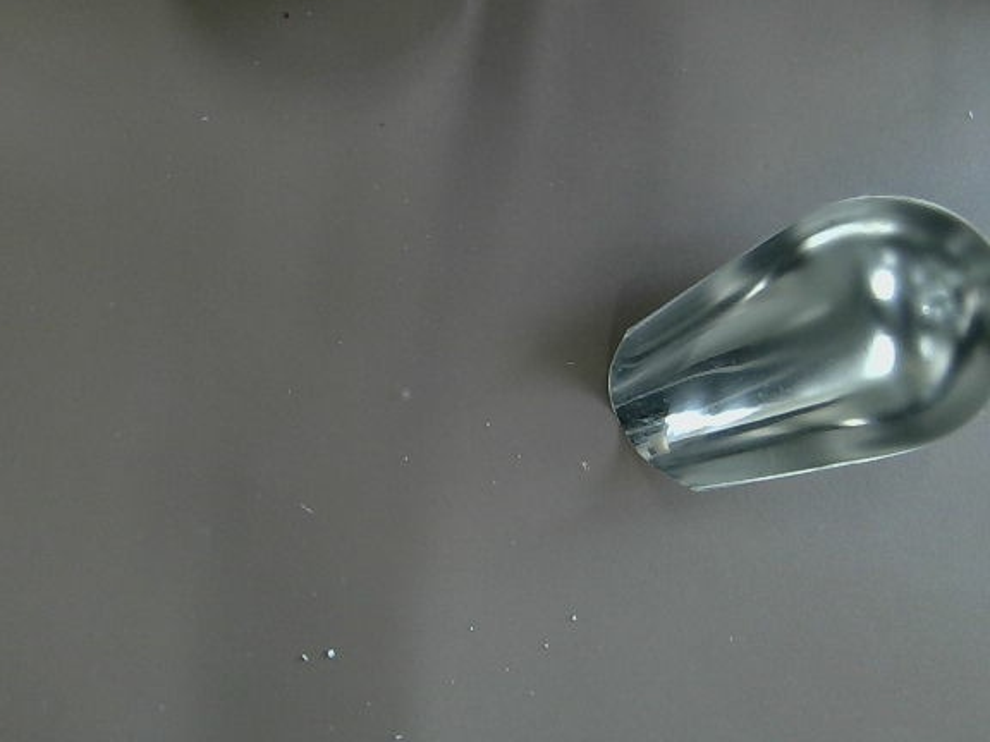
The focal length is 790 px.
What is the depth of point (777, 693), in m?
0.328
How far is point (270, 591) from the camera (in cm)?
33.6
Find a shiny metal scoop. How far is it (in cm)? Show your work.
Pixel: (800, 346)
Opposite edges: (782, 229), (826, 468)
Size in pixels = sqrt((826 - 782)^2 + (468 - 229)^2) = 243 px
Actual size: about 9.5 cm
Depth = focal length * actual size / size in pixels = 790 * 9.5 / 243 = 30.9 cm
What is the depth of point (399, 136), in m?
0.347
